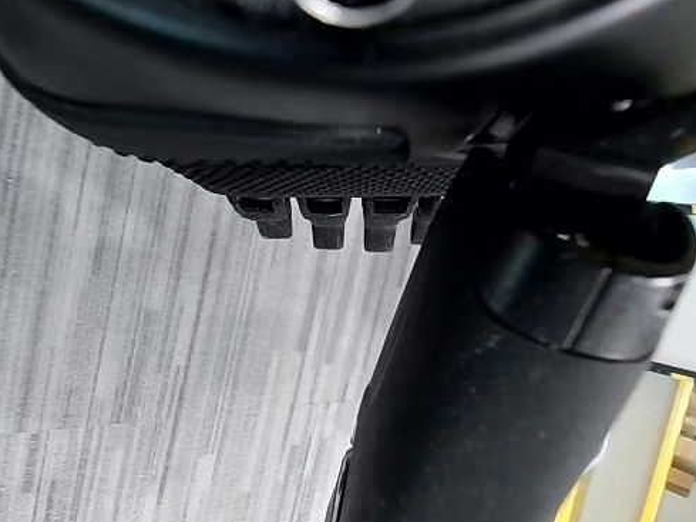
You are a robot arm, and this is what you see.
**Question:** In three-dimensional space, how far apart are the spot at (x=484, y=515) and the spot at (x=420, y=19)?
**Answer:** about 8.5 cm

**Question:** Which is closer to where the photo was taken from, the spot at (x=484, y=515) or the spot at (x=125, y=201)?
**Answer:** the spot at (x=484, y=515)

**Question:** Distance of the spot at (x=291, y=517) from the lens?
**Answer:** about 101.0 cm

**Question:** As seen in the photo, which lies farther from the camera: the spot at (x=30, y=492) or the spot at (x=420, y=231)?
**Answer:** the spot at (x=30, y=492)

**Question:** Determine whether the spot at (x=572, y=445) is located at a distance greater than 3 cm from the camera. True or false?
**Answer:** true

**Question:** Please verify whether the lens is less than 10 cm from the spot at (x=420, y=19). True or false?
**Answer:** true

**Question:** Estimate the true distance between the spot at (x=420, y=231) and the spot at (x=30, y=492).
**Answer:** about 70.7 cm

